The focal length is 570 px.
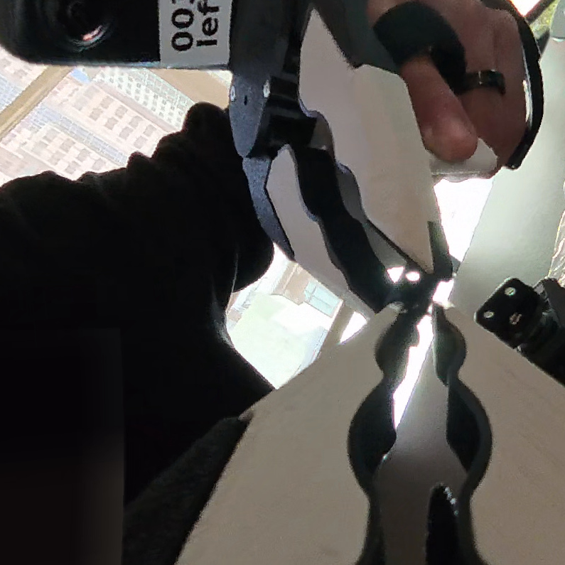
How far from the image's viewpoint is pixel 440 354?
0.121 meters

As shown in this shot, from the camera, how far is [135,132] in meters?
2.206

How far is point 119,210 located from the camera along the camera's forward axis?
42.3 centimetres

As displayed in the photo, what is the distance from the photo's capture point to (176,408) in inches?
15.46

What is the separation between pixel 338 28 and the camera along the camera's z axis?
181 mm

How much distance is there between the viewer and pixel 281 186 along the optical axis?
22.3 cm

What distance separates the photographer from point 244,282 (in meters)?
0.463

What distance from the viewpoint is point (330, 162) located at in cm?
21.6

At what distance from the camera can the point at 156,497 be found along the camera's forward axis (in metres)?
0.084
